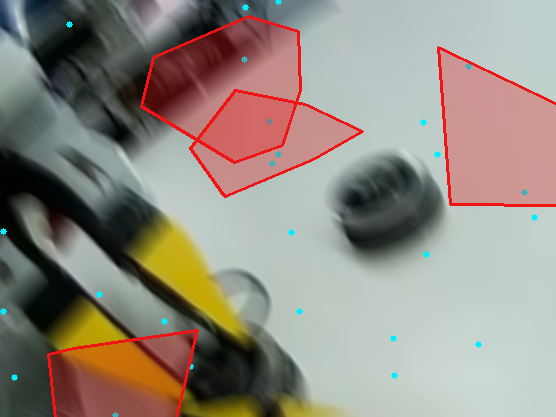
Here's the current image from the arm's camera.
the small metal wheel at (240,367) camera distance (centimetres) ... 14
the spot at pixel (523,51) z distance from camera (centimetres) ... 25
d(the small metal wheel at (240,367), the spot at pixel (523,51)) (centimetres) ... 26
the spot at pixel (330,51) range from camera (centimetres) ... 49
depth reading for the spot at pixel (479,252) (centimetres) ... 15
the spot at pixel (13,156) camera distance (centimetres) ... 16
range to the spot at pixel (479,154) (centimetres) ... 19
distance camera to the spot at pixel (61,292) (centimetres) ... 14
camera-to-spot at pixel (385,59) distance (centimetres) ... 37
